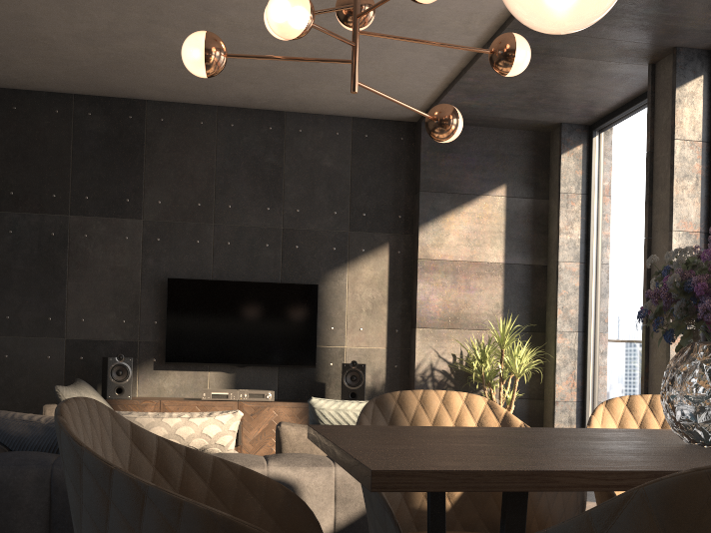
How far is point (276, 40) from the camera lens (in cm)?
615

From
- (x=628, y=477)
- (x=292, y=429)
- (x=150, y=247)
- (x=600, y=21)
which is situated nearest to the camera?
(x=628, y=477)

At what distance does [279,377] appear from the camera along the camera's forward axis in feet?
24.9

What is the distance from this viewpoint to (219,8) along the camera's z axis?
5645 millimetres

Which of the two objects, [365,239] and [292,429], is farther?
[365,239]

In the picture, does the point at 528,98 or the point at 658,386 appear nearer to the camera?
the point at 658,386

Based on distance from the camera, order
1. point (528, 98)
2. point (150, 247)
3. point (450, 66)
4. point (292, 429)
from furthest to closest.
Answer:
point (150, 247)
point (528, 98)
point (450, 66)
point (292, 429)

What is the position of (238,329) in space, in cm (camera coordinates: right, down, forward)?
(-99, 54, 751)

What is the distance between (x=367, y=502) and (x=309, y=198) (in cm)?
596

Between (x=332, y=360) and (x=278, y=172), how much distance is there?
5.59ft

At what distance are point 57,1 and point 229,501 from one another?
186 inches

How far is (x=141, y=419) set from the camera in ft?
9.31

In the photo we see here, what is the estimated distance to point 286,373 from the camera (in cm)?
761

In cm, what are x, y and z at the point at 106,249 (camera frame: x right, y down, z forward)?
(-207, -14, 748)

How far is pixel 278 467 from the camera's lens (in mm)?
2717

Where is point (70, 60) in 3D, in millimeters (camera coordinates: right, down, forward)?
(-2090, -1503, 6736)

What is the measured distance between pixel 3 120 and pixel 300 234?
101 inches

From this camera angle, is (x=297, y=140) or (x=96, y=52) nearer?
(x=96, y=52)

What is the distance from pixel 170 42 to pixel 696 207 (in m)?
3.71

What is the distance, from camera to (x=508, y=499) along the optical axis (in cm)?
129

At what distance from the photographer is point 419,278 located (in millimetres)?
7690

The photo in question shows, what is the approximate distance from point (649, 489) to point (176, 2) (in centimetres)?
532

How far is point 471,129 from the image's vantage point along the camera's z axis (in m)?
7.90
